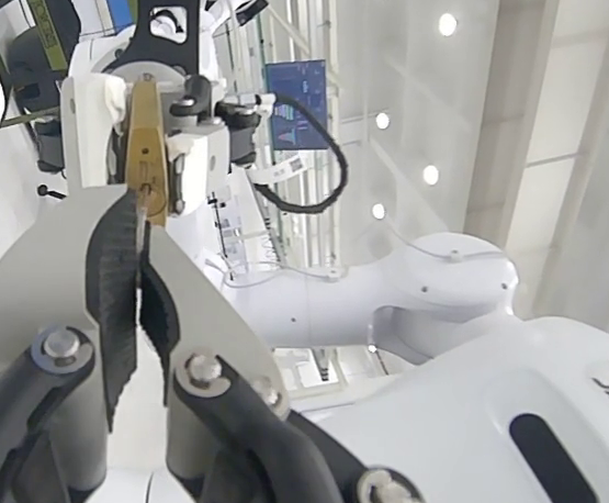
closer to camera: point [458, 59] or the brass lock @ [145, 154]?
the brass lock @ [145, 154]
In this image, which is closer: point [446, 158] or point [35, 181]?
point [35, 181]
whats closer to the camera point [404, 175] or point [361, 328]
point [361, 328]
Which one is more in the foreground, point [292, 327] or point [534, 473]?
point [534, 473]
